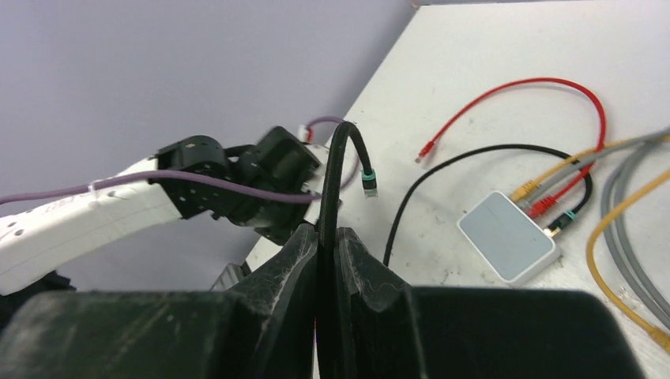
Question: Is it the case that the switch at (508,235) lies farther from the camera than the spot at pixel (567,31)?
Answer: no

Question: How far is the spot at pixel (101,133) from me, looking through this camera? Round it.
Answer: 60 centimetres

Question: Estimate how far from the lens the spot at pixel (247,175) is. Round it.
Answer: 37 centimetres

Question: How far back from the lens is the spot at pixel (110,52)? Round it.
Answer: 56 centimetres

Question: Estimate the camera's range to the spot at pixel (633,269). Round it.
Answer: 33 centimetres

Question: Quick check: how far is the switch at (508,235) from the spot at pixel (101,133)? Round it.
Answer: 66 centimetres

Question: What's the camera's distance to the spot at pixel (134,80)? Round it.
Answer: 59 centimetres

